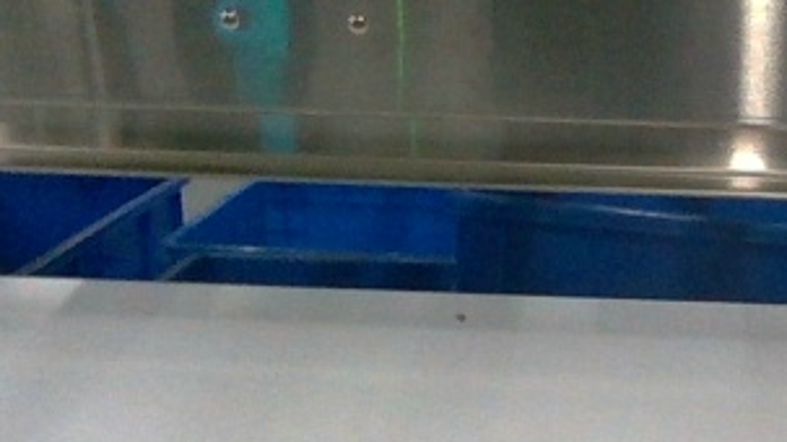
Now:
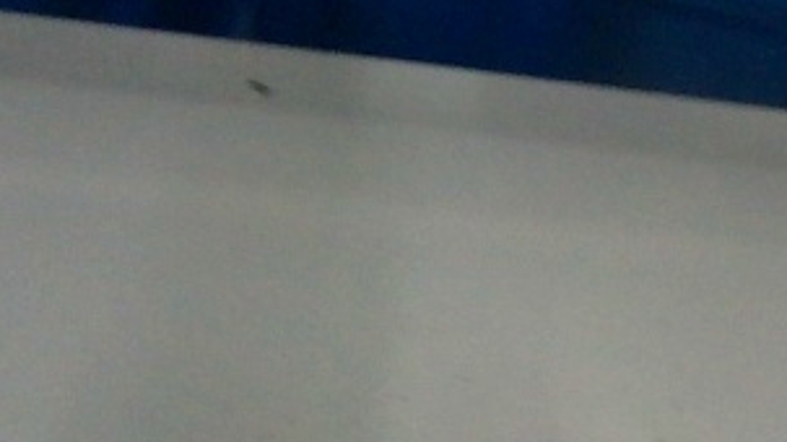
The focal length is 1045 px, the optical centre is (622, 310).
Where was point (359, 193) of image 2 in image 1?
[524, 369]
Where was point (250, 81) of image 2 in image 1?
[455, 314]
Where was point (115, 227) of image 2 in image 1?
[390, 393]
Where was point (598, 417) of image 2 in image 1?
out of view
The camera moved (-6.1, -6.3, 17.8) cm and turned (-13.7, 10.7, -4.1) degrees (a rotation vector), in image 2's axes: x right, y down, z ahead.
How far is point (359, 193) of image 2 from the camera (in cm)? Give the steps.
Match in image 1: (524, 369)
Lens distortion: small
Corrected for the turn = (524, 369) rotated by (13.7, -10.7, 4.1) degrees = (322, 99)
Disparity in y = 99 - 193 = -94 px
Pixels from centre = 99 - 310 = -211 px
Depth = (focal length * move down - pixels from centre * move ahead) / disparity = (1045 * (-6.3) - (-211) * 17.8) / (-94) = (-6583.5 - (-3755.8)) / (-94) = -2827.7 / (-94) = 30.1 cm
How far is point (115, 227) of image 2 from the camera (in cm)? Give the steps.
Match in image 1: (390, 393)
Lens distortion: small
Corrected for the turn = (390, 393) rotated by (13.7, -10.7, 4.1) degrees = (172, 113)
Disparity in y = 113 - 227 = -114 px
Pixels from centre = 113 - 310 = -197 px
Depth = (focal length * move down - pixels from centre * move ahead) / disparity = (1045 * (-6.3) - (-197) * 17.8) / (-114) = (-6583.5 - (-3506.6)) / (-114) = -3076.9 / (-114) = 27.0 cm
